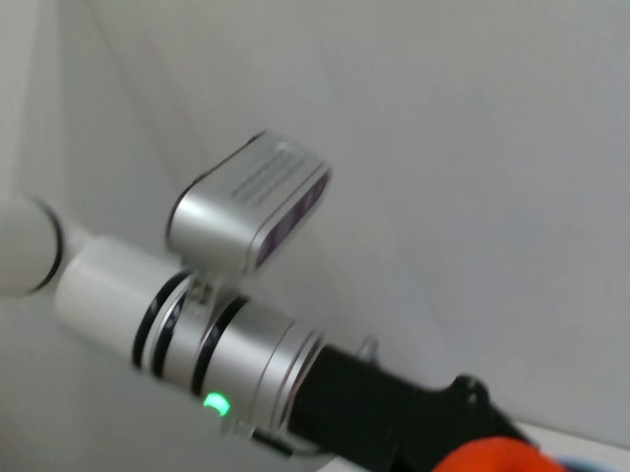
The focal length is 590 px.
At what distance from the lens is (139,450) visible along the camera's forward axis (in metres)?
1.244

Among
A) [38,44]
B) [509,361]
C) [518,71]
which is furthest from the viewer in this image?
[38,44]

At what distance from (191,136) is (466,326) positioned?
0.533 meters

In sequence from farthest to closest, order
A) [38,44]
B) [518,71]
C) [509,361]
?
[38,44] > [509,361] > [518,71]

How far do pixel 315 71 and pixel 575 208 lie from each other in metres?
0.329

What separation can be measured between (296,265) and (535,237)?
457 mm

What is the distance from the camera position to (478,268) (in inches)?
24.31

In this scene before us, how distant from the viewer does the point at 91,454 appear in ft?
4.045

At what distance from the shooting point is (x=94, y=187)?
3.318 feet

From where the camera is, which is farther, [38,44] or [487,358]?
[38,44]

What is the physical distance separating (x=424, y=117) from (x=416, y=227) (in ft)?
0.462

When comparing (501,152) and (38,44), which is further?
(38,44)

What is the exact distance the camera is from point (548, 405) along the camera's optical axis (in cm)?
62.4

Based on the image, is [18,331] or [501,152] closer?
[501,152]

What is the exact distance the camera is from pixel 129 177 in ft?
3.289

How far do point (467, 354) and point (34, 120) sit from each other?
760 mm

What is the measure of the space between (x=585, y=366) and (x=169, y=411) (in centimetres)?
91.0

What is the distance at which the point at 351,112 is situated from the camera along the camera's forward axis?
2.162 feet

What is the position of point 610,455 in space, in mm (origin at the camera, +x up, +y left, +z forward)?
(-201, -266, 553)

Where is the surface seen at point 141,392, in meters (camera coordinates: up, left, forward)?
(-0.313, 0.363, 1.209)

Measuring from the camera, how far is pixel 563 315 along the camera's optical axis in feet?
1.793

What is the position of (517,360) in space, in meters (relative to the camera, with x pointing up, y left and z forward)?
(-0.130, -0.206, 0.633)

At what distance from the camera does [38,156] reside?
985 millimetres
